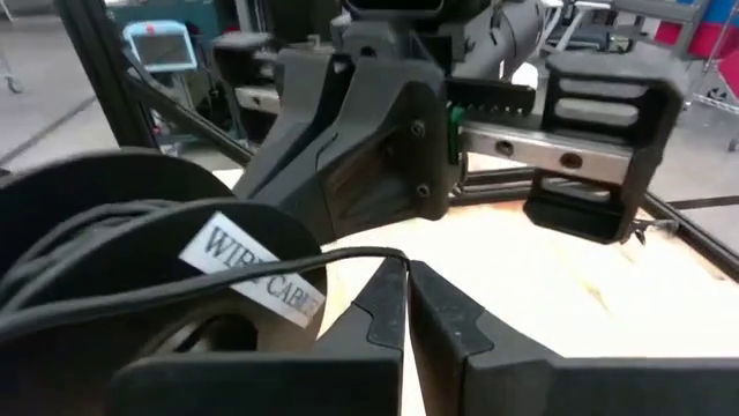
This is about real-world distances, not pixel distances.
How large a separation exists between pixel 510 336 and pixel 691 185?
2.615m

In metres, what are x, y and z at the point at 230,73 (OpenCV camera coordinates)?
(-0.068, -0.065, 0.178)

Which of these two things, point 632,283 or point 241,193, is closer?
point 241,193

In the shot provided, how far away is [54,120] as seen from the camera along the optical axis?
2.902m

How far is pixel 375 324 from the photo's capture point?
2.63 inches

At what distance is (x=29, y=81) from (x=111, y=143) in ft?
7.055

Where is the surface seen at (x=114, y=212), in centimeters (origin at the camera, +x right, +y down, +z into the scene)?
(-4.6, 0.0, 6.6)

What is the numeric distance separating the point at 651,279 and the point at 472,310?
516mm

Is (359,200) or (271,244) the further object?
(359,200)

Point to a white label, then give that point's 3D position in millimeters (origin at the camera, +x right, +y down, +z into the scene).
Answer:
(277, 296), at (-22, 20, 86)

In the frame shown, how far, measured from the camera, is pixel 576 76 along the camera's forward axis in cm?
10.1

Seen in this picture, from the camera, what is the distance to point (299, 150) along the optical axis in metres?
0.114

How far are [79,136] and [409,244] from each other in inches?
121.85

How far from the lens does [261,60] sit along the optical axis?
0.562ft

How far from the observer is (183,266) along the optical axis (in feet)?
0.221

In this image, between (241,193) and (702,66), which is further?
(702,66)

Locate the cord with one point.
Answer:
(370, 254)

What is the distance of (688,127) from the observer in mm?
2601

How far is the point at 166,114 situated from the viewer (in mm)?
453
